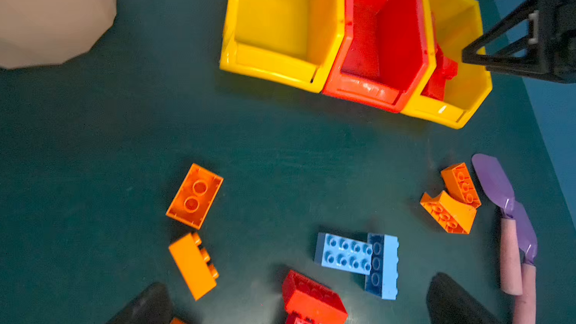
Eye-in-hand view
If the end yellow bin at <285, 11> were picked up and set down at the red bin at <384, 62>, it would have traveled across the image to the right.
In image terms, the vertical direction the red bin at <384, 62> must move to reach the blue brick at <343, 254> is down.
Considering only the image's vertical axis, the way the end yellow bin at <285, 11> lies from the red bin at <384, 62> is up.
